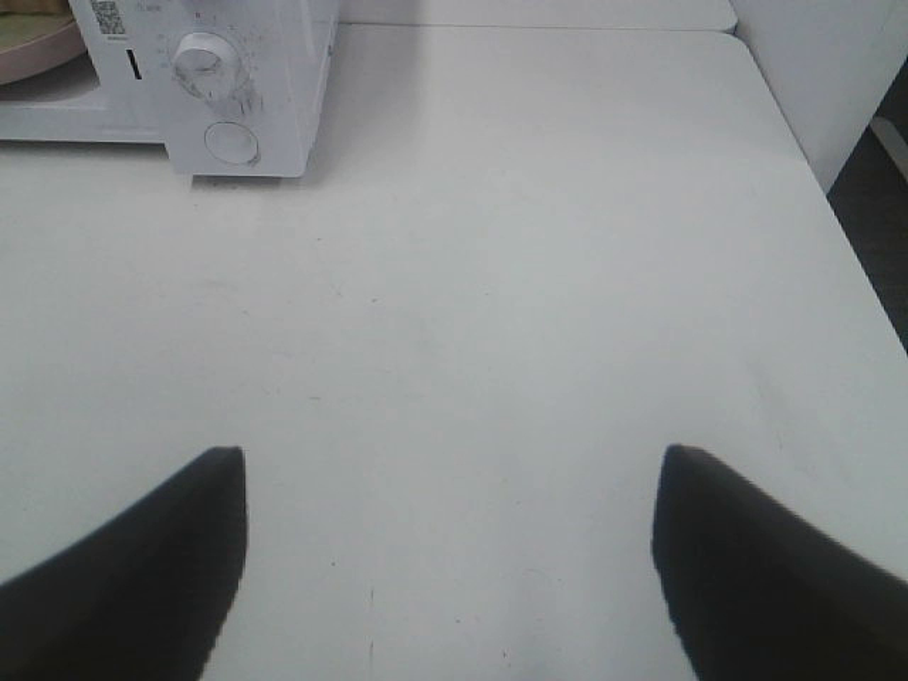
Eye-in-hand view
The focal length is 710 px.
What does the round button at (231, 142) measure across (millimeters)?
34 mm
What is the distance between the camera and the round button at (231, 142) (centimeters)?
48.6 cm
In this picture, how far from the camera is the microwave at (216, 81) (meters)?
0.432 m
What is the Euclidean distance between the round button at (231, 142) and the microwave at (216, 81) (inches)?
2.4 in
